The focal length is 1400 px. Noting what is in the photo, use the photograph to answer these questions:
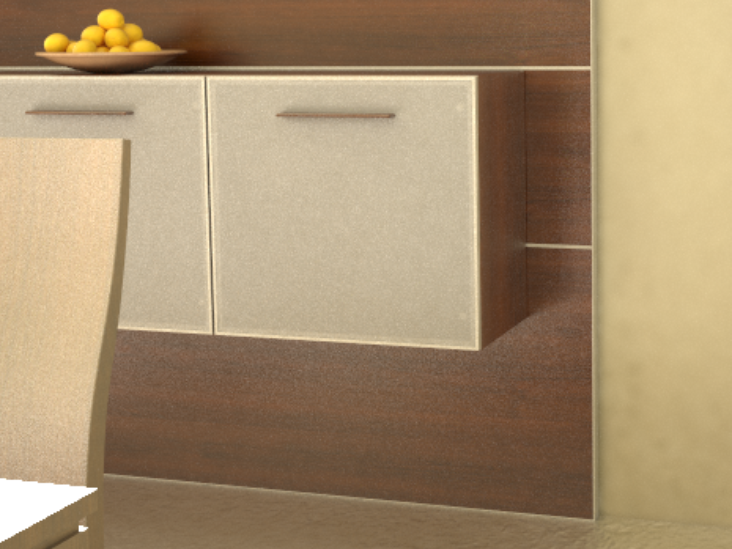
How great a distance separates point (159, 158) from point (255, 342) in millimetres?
596

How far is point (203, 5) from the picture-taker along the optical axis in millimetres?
3400

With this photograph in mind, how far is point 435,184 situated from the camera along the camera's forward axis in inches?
113

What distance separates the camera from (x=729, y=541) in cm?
306

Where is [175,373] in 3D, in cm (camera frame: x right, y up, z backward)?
(-47, -24, -360)

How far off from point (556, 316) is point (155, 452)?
113cm

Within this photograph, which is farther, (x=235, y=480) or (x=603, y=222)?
(x=235, y=480)

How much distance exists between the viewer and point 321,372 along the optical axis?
3.44m

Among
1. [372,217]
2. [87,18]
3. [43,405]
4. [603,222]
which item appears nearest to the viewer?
[43,405]

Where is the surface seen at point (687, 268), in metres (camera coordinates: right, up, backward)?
(0.72, 0.01, -3.08)

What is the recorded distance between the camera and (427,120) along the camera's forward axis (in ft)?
9.37

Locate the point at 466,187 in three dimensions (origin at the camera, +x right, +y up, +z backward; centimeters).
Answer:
(21, 18, -285)

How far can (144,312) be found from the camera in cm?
320

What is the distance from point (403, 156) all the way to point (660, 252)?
25.5 inches

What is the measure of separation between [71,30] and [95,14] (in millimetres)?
79

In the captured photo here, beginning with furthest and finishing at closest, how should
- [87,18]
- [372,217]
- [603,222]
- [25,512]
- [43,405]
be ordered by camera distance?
[87,18] > [603,222] > [372,217] > [43,405] > [25,512]

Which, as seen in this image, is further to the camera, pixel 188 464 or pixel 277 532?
pixel 188 464

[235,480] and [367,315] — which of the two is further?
[235,480]

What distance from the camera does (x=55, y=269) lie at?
1.58 meters

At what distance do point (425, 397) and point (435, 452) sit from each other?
13 cm

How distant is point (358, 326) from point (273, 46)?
2.52ft

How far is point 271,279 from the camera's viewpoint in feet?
10.0

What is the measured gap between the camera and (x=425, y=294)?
2925mm
